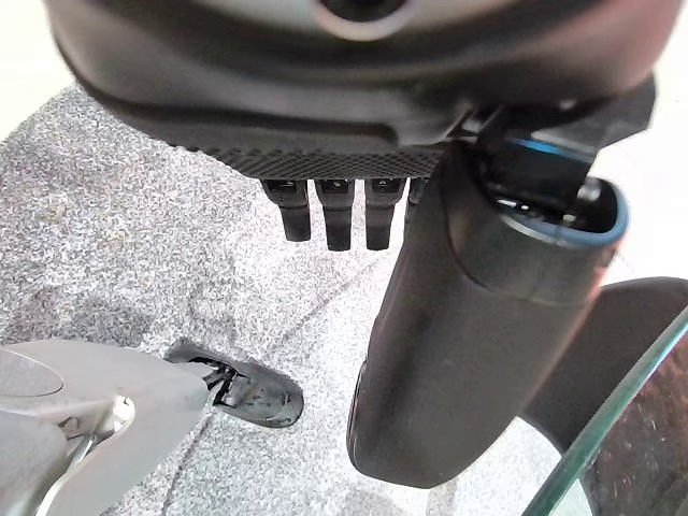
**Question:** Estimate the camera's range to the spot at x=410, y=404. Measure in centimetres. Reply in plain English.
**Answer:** Maybe 7.2 centimeters.

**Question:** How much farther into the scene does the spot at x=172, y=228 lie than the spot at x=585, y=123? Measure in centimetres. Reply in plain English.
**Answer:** It's 42.6 centimeters deeper.

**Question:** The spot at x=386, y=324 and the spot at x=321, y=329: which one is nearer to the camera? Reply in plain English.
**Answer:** It's the spot at x=386, y=324.

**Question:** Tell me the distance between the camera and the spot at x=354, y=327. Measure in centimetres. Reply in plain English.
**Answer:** Looks like 51.7 centimeters.

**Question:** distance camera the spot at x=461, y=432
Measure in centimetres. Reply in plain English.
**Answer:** Close to 7.5 centimeters.

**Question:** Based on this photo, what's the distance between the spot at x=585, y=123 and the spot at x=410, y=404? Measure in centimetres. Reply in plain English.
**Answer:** ~6.0 centimeters

